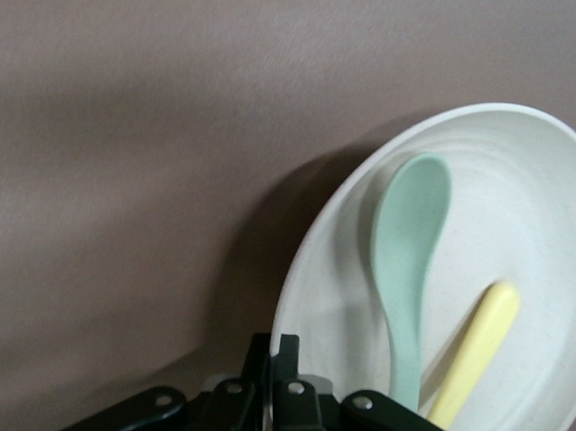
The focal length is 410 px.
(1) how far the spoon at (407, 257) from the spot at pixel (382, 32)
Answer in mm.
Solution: 103 mm
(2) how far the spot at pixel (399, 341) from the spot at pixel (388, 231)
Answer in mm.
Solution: 48 mm
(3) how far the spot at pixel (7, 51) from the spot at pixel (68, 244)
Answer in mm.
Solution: 61 mm
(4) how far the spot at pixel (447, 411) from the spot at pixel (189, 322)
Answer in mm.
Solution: 125 mm
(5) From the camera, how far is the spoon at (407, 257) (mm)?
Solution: 162 mm
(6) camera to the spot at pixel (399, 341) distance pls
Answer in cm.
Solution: 17 cm
